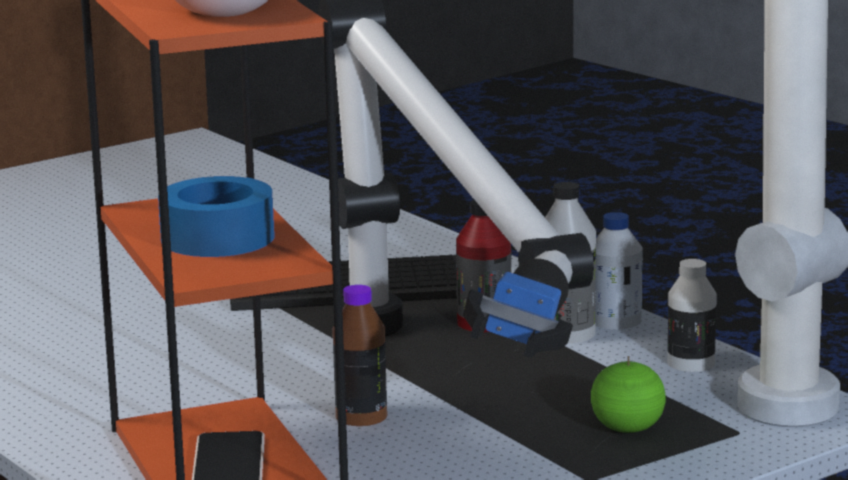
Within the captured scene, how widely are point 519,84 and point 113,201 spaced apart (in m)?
3.799

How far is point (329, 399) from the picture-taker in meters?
2.567

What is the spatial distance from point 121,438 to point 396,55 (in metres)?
0.545

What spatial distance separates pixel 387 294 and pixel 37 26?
931 millimetres

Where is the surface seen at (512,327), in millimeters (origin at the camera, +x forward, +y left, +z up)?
(2356, -91, -90)

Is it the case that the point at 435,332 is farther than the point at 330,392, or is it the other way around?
the point at 435,332

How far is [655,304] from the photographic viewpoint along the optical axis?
5.148 meters

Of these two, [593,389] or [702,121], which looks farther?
[702,121]

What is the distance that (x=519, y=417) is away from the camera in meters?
2.507

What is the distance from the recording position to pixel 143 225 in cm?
234.6

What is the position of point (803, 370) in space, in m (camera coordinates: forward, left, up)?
(2.467, -0.410, -0.141)

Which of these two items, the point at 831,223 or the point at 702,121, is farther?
the point at 702,121

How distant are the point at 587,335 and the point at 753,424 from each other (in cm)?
30.5

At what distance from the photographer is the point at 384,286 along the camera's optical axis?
2.746 m

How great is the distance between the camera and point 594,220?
5.723 meters

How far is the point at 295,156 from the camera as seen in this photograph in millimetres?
6306

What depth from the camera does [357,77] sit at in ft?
8.788
